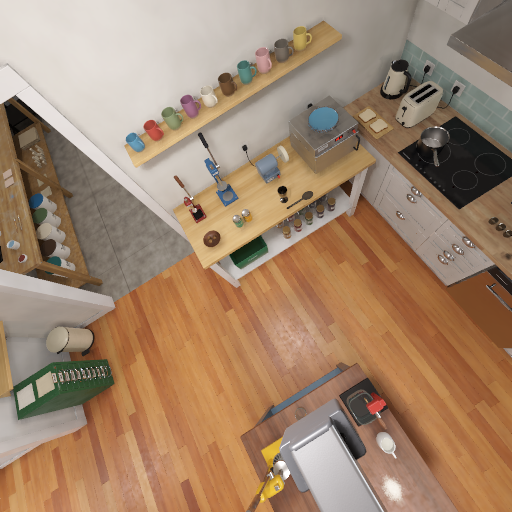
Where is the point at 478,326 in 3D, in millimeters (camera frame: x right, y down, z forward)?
(1931, 612, 2323)

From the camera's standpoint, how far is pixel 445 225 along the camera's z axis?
76.07 inches

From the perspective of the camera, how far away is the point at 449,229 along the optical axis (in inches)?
75.54

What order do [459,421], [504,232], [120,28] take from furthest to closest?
[459,421], [504,232], [120,28]

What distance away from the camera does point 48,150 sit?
153.86 inches

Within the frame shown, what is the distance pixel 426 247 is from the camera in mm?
2292

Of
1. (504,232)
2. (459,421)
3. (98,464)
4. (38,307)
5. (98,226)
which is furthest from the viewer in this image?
(98,226)

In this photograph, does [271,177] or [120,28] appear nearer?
[120,28]

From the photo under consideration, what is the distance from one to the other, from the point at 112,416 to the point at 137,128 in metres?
2.731

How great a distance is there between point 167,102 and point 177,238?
6.159 feet

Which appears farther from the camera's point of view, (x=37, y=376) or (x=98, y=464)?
(x=98, y=464)

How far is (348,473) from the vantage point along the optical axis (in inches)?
8.49

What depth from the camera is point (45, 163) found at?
378.5 cm

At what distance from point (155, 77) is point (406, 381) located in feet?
9.349

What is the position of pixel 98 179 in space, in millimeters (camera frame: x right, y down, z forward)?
(-2227, -1082, 3786)

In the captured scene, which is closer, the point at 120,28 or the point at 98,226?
the point at 120,28

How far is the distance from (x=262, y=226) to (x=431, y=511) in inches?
72.76

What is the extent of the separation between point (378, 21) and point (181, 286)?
2.804 meters

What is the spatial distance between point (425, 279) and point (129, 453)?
3265 mm

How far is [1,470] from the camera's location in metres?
2.749

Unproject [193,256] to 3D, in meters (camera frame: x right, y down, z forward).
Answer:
(-0.723, 0.006, 3.094)

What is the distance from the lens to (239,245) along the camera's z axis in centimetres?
201.6

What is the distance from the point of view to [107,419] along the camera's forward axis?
270.0 centimetres
